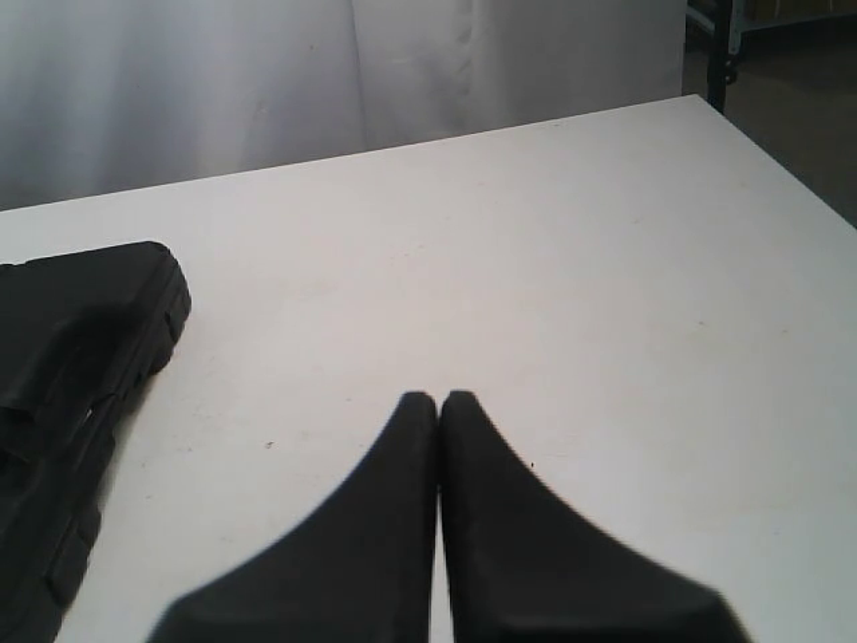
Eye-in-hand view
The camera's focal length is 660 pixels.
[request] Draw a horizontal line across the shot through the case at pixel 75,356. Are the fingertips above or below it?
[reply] below
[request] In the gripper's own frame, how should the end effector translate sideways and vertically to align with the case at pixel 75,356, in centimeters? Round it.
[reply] 21cm to the left; 10cm down
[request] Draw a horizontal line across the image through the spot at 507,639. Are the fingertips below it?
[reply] no
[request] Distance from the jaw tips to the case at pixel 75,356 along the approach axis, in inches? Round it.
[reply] approximately 10in
